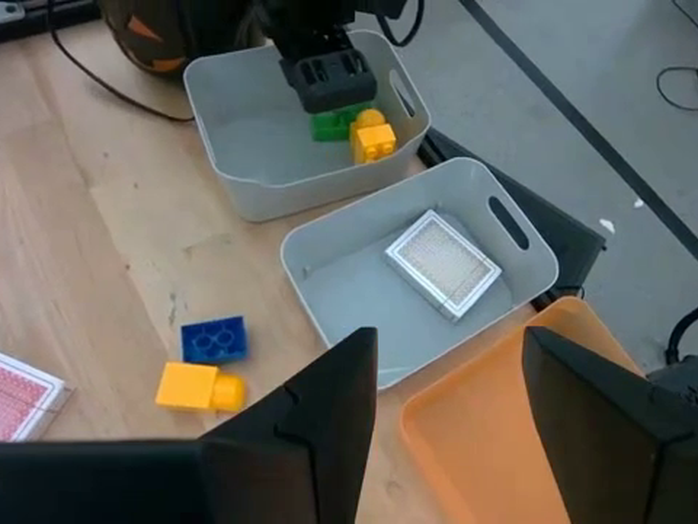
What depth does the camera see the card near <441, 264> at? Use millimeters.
Around 429 millimeters.
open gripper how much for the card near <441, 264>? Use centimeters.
Best guess: 9.1 centimeters.
